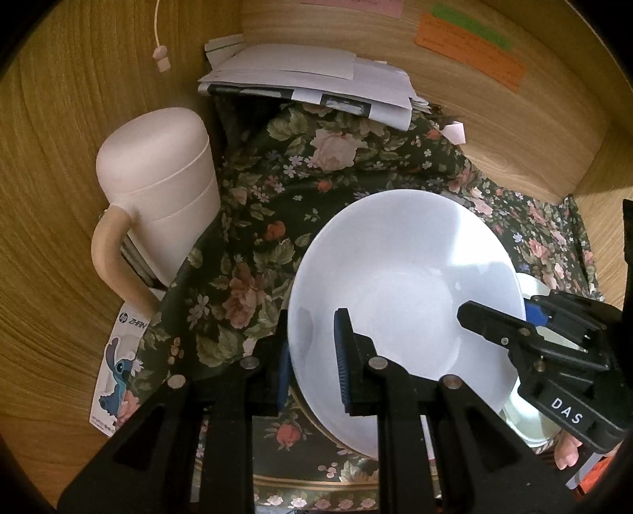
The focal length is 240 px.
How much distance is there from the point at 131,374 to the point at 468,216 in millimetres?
233

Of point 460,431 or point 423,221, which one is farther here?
point 423,221

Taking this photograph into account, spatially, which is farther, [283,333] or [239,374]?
[283,333]

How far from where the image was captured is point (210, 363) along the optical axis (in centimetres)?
17.1

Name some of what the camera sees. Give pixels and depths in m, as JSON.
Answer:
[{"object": "pink lidded mug", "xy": [159, 198], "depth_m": 0.116}, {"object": "white bowl", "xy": [402, 277], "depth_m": 0.152}]

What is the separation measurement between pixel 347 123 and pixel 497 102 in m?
0.313

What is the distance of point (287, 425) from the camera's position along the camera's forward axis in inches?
5.56

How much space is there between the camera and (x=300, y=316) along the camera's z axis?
10.2cm

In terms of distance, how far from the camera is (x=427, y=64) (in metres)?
0.259

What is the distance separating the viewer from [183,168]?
118 mm

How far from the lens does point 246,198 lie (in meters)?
0.237

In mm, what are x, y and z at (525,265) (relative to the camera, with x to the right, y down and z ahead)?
(314, 16, 264)

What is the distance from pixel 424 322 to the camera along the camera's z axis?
0.475 ft

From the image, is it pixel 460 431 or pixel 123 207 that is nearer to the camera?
pixel 460 431

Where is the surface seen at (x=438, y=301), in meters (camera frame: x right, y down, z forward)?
(0.083, 0.033, 0.150)

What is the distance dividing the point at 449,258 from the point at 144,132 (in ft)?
0.695

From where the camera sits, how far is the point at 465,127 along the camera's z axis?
0.329 metres

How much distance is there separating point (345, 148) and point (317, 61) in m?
0.110
